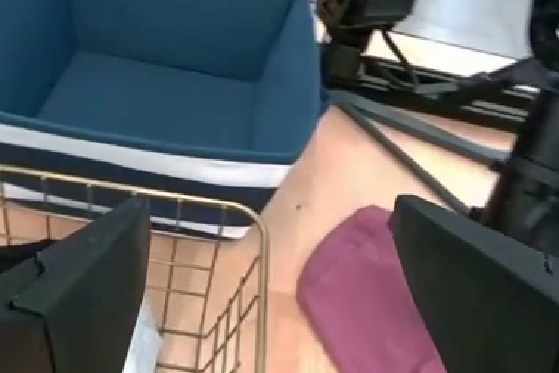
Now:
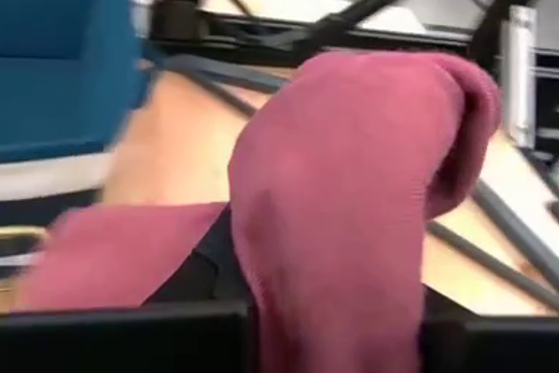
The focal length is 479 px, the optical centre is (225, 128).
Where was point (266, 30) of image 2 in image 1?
[418, 78]
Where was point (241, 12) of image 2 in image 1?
[398, 59]
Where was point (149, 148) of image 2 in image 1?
[304, 164]
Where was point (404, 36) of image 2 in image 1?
out of view
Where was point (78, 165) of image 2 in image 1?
[270, 170]
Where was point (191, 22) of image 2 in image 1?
[353, 65]
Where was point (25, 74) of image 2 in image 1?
[216, 89]
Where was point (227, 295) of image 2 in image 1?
on the gripper
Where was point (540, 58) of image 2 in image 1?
out of view
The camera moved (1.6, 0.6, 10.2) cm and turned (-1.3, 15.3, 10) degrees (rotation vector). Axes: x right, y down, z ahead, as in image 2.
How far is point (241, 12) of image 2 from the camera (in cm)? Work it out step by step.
Match in image 1: (398, 59)
Lens distortion: small
With the camera's turn undone = (398, 59) rotated by (1.3, -15.3, -10) degrees = (250, 35)
Shift in y = 35 - 12 = 23 px
Pixels from centre = 35 - 128 = -93 px
Depth = (focal length * move down - pixels from centre * move ahead) / shift = (479 * 0.6 - (-93) * 10.2) / 23 = (287.4 - (-948.6)) / 23 = 1236 / 23 = 53.7 cm
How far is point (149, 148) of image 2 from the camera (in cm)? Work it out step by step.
Match in image 1: (304, 164)
Lens distortion: small
With the camera's turn undone = (304, 164) rotated by (1.3, -15.3, -10) degrees = (180, 150)
Shift in x = 180 - 149 = 31 px
Pixels from centre = 180 - 225 = -45 px
Depth = (focal length * move right - pixels from centre * move ahead) / shift = (479 * 1.6 - (-45) * 10.2) / 31 = (766.4 - (-459)) / 31 = 1225.4 / 31 = 39.5 cm
